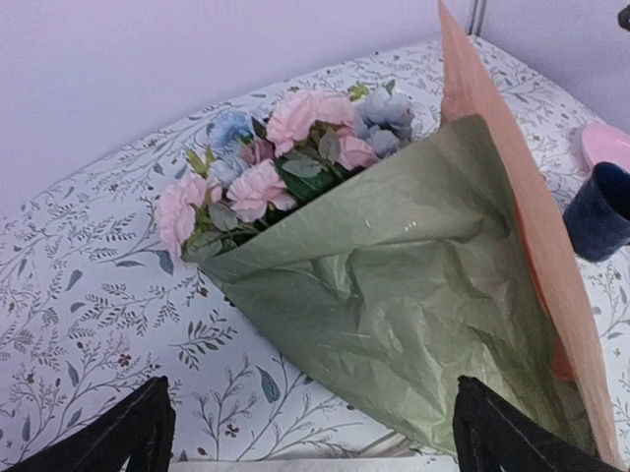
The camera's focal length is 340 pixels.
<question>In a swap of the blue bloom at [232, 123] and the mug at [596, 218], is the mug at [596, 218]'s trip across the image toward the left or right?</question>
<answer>left</answer>
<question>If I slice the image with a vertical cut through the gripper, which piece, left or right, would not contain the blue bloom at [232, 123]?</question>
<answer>right</answer>
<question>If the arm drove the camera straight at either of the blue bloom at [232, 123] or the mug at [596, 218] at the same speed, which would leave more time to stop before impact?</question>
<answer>the blue bloom</answer>
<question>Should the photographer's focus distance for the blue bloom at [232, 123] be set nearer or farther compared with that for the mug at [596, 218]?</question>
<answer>farther</answer>
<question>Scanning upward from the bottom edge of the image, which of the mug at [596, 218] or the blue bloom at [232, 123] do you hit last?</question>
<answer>the blue bloom</answer>
